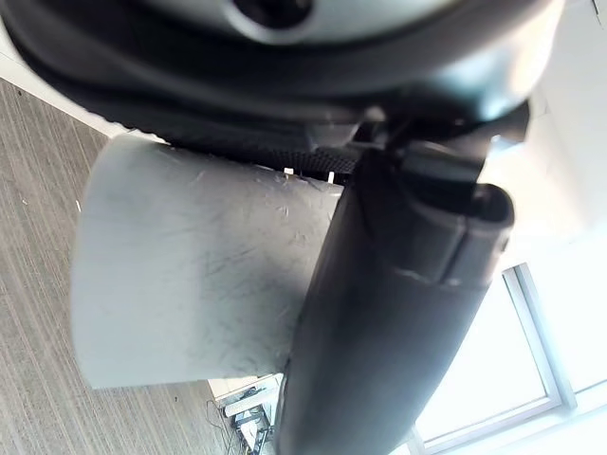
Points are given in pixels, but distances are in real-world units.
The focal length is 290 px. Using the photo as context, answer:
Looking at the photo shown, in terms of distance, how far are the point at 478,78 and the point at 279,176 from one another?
0.176ft

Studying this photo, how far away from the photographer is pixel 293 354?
75 mm

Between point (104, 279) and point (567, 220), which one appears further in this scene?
point (567, 220)

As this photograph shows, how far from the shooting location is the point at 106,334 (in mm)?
73

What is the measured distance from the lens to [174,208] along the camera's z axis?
7.5cm

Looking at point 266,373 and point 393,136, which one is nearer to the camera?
point 393,136

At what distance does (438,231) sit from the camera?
0.048 meters

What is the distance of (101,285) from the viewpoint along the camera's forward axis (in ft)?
0.237

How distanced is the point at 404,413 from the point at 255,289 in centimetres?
4.6

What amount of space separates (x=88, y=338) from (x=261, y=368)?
0.148 feet

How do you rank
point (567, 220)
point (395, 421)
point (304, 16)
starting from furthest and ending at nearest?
point (567, 220), point (395, 421), point (304, 16)

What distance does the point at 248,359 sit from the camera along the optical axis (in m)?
0.081

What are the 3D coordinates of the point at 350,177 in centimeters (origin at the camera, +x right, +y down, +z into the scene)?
(0.7, -1.3, 6.1)

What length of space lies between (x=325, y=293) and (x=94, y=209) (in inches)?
2.42

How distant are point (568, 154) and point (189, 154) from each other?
1.380 meters

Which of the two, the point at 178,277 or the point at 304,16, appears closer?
the point at 304,16

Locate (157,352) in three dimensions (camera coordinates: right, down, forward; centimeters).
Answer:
(-4.2, 3.0, 7.6)

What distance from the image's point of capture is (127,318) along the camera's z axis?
73mm

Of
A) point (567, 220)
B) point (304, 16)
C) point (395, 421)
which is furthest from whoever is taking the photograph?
point (567, 220)

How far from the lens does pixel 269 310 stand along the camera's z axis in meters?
0.078

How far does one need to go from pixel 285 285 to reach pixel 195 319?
0.025m

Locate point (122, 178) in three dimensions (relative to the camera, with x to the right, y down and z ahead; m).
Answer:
(-0.050, -0.015, 0.073)

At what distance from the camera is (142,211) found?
0.240ft
